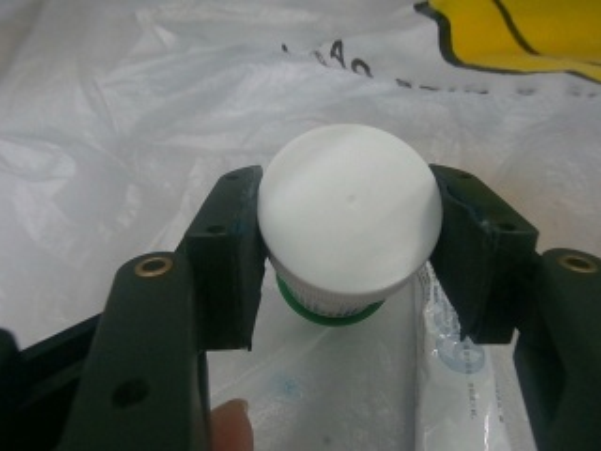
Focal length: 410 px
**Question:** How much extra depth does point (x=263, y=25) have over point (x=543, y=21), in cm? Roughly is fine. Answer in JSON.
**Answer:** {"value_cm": 7}

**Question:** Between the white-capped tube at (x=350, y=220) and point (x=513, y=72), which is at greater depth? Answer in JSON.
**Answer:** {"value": "point (x=513, y=72)"}

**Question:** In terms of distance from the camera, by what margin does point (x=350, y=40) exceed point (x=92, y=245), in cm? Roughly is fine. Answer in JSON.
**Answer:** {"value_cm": 5}

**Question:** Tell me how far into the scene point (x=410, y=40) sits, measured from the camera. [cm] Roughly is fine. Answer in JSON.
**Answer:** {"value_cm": 21}

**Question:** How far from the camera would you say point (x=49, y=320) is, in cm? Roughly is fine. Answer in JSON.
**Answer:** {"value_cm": 15}

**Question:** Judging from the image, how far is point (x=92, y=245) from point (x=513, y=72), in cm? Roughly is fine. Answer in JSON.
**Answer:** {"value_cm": 20}

